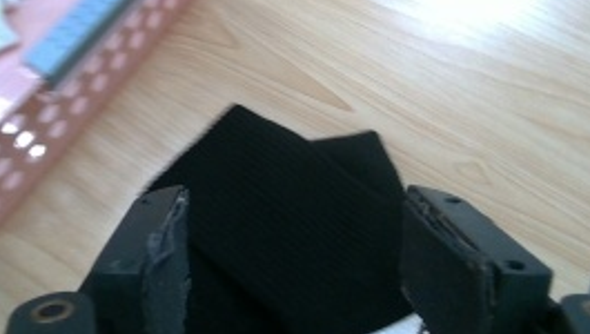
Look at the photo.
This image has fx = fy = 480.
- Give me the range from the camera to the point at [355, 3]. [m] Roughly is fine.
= 0.30
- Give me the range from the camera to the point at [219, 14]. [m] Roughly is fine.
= 0.28
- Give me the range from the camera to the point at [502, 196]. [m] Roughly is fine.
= 0.27
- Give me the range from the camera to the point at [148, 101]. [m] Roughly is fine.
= 0.25
